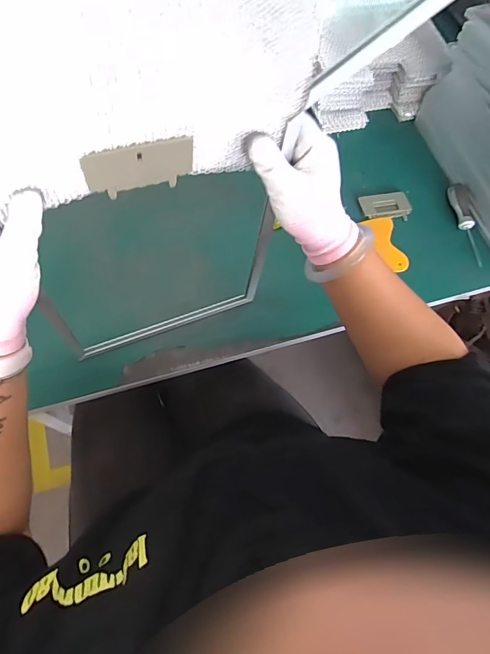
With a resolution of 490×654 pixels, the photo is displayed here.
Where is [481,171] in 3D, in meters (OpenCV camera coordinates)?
(0.373, -0.248, 0.645)

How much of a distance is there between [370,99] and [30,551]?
2.890ft

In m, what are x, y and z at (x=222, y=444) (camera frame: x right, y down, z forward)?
(-0.032, 0.160, 0.589)

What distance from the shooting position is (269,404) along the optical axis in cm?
72.4

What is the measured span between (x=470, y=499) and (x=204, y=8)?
768mm

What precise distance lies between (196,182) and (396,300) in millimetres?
425

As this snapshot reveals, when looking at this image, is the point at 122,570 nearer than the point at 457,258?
Yes

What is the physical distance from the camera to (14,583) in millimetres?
309

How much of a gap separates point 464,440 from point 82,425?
1.955 feet

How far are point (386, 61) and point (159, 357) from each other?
674 millimetres

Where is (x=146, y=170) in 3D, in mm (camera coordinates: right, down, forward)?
(-79, -127, 315)

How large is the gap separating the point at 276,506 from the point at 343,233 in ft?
0.764

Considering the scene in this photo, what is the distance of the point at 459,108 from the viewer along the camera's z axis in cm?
63.9

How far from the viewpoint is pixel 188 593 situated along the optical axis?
267mm

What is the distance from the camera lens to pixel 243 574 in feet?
0.888

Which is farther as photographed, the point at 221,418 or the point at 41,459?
the point at 41,459

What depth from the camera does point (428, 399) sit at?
0.356 meters

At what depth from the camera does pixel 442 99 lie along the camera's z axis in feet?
2.211

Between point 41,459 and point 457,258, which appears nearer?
point 457,258

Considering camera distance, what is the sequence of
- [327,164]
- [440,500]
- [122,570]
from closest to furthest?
[440,500]
[122,570]
[327,164]

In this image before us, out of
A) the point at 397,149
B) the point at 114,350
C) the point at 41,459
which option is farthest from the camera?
the point at 41,459

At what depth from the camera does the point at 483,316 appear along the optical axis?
1201mm

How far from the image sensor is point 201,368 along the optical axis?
0.565 metres
